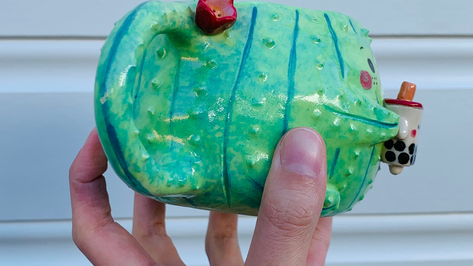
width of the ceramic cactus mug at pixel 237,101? 7cm.
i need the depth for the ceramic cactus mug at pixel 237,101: 27cm.
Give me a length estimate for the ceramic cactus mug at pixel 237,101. 11cm.
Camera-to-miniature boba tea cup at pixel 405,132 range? 30cm.
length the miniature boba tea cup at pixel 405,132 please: 4cm.
